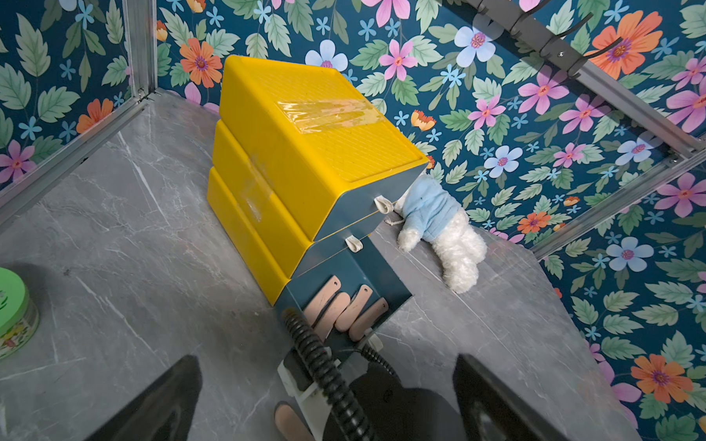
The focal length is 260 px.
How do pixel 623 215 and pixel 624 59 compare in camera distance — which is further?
pixel 623 215

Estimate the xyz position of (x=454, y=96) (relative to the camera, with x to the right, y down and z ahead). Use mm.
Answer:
(222, -260, 606)

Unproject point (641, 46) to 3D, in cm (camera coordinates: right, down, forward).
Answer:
(55.0, -31.4, 55.0)

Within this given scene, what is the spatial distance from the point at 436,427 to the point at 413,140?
2.021ft

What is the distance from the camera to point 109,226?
32.2 centimetres

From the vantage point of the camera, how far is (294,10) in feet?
1.568

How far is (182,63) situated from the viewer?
0.522m

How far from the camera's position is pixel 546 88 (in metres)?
0.605

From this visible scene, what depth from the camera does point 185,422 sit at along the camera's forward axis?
0.079 m

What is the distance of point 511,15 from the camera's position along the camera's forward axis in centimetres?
47.5

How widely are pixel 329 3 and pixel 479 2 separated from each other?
257mm

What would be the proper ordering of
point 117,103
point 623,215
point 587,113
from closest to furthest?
point 117,103 → point 587,113 → point 623,215

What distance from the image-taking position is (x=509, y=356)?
0.546 metres

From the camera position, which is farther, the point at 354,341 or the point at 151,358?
the point at 354,341

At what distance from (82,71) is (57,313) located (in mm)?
375

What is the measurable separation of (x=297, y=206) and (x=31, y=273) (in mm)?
300

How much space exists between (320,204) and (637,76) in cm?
74.4

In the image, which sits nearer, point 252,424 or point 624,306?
point 252,424

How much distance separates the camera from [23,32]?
0.292 m

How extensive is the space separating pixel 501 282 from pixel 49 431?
0.812 meters

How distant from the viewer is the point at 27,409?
20.5 centimetres

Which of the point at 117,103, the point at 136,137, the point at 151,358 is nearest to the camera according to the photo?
the point at 151,358

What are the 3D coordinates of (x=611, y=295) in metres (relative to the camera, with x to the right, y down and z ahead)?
(0.680, 0.185, 0.754)
